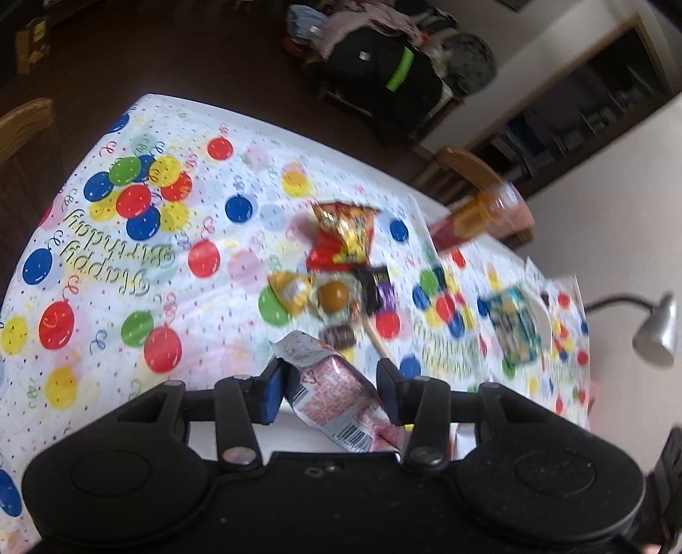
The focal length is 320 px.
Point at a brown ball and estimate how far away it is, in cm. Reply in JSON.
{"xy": [332, 295], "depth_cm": 39.2}
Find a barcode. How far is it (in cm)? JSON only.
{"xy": [351, 435], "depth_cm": 13.0}
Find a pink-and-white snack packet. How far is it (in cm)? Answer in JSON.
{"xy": [330, 395], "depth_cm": 13.1}
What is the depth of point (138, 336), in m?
0.278
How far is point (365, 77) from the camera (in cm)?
146.4
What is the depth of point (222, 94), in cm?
141.7
